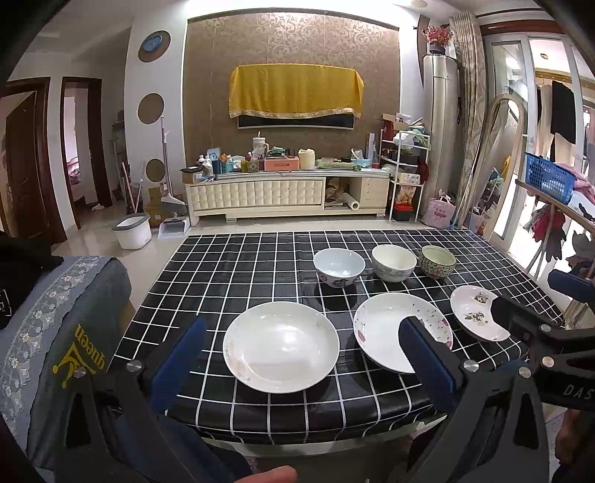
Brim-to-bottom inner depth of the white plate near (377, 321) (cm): 3 cm
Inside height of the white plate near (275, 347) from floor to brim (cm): 2 cm
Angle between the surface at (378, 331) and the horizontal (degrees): 6°
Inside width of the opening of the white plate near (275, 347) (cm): 16 cm
